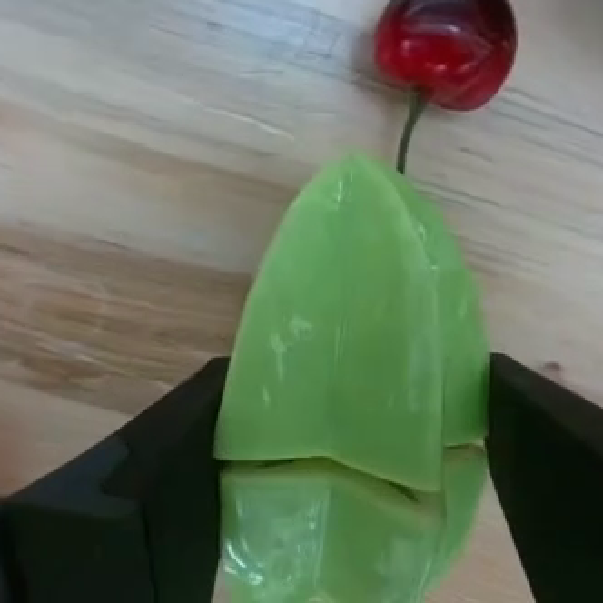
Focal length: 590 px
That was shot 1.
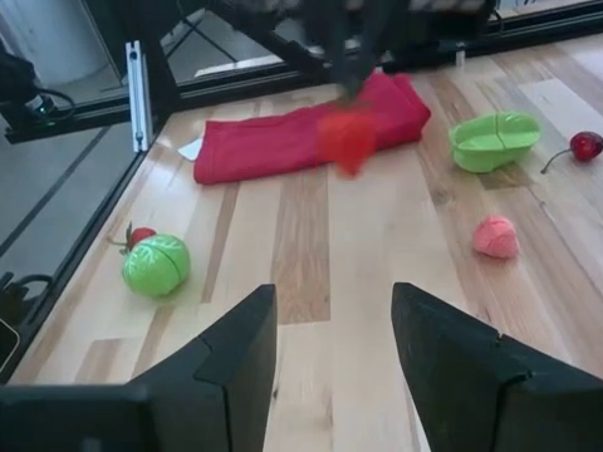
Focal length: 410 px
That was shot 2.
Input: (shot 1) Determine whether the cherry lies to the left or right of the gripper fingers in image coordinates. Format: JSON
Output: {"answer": "right"}
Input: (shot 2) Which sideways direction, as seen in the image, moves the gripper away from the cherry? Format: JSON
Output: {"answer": "left"}
